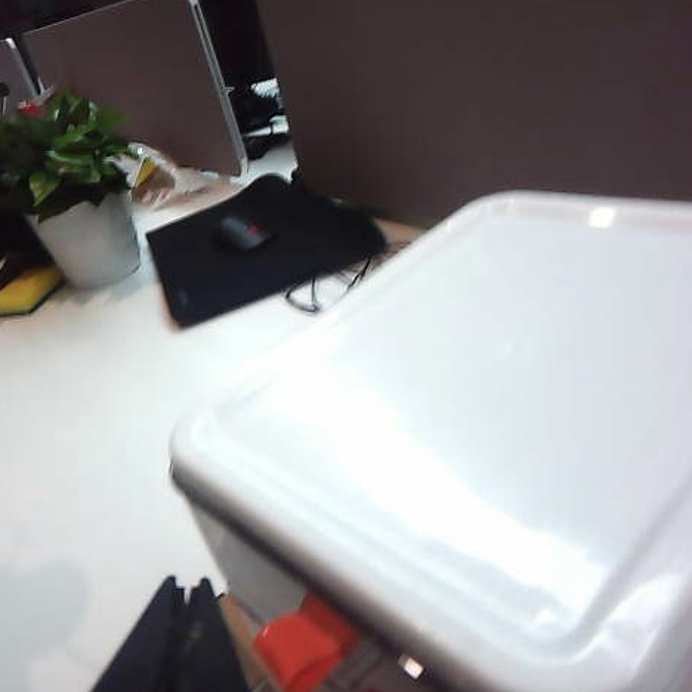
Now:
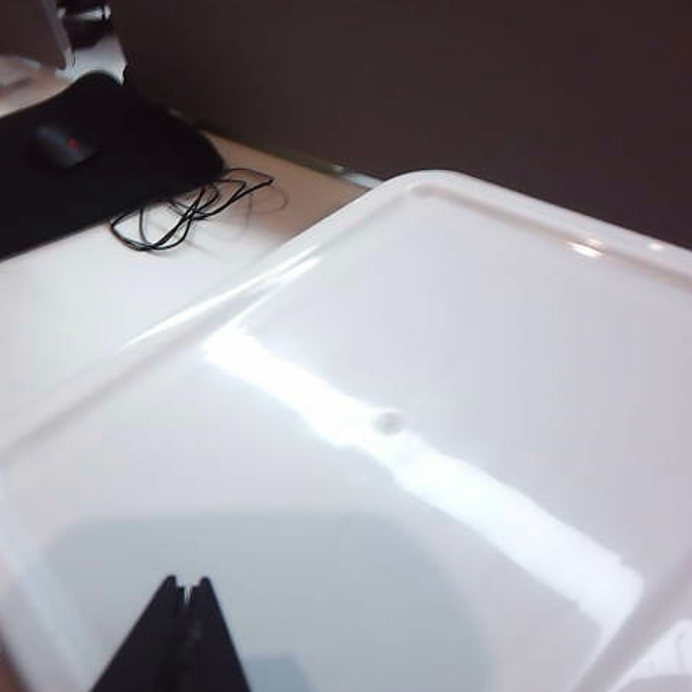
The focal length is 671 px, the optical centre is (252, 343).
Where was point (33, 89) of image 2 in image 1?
[211, 194]
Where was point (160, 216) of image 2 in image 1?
[330, 285]
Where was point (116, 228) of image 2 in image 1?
[291, 296]
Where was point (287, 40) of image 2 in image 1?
[449, 127]
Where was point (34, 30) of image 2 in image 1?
[216, 145]
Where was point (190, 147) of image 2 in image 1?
[355, 228]
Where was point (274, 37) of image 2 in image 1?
[436, 126]
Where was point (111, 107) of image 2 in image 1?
[284, 199]
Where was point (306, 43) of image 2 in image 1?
[467, 128]
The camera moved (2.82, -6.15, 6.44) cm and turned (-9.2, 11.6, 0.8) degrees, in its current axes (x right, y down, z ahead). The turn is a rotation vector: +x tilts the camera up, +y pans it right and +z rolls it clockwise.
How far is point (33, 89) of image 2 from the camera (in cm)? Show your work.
Same point in image 1: (211, 194)
Lens distortion: small
Corrected for the turn = (211, 194) rotated by (9.2, -11.6, -0.8) degrees = (62, 69)
Shift in x = 62 - 33 = 29 px
Pixels from centre = 62 - 252 = -190 px
Depth = (focal length * move right - pixels from centre * move ahead) / shift = (671 * 2.82 - (-190) * 6.44) / 29 = (1892.22 - (-1223.6)) / 29 = 3115.82 / 29 = 107.4 cm
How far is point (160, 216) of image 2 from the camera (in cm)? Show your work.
Same point in image 1: (330, 285)
Lens distortion: small
Corrected for the turn = (330, 285) rotated by (9.2, -11.6, -0.8) degrees = (192, 174)
Shift in y = 174 - 216 = -42 px
Pixels from centre = 174 - 343 = -169 px
Depth = (focal length * move down - pixels from centre * move ahead) / shift = (671 * (-6.15) - (-169) * 6.44) / (-42) = (-4126.65 - (-1088.36)) / (-42) = -3038.29 / (-42) = 72.3 cm
